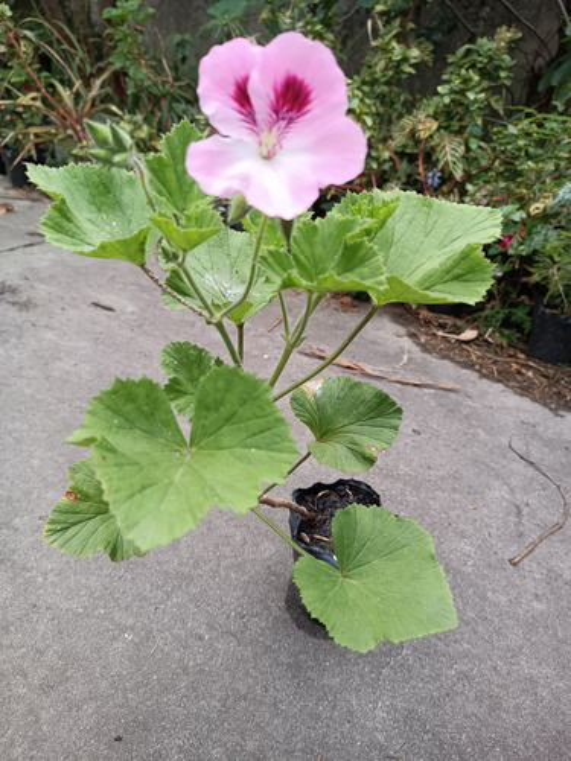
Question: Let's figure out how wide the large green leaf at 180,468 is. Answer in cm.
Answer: 7.6

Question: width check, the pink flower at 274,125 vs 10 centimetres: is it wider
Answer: no

